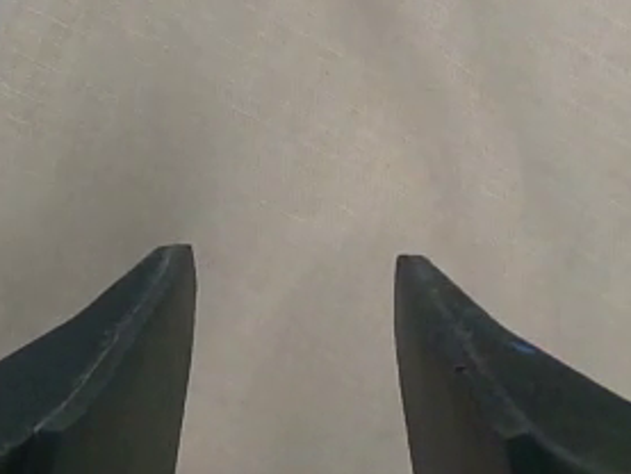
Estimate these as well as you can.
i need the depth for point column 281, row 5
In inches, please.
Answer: It's 9.4 inches away.
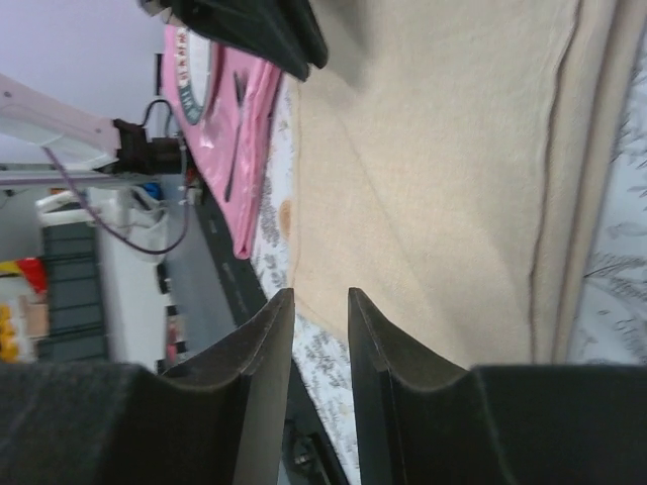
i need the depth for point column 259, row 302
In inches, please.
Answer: It's 18.5 inches away.
